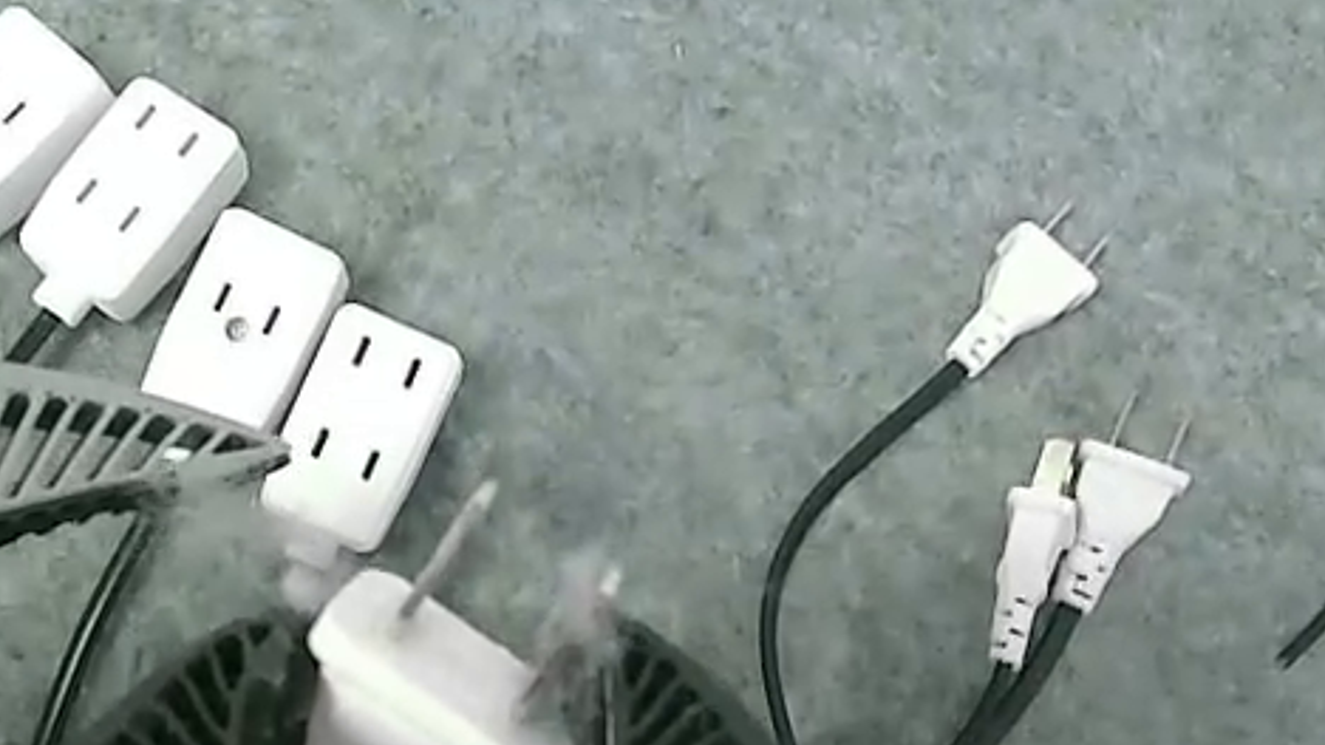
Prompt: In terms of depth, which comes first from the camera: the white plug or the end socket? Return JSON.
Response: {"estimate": "white plug"}

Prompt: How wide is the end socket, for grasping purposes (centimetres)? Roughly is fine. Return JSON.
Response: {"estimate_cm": 3}

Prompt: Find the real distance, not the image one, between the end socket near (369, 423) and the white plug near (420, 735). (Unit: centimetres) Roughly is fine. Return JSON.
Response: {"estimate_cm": 16}

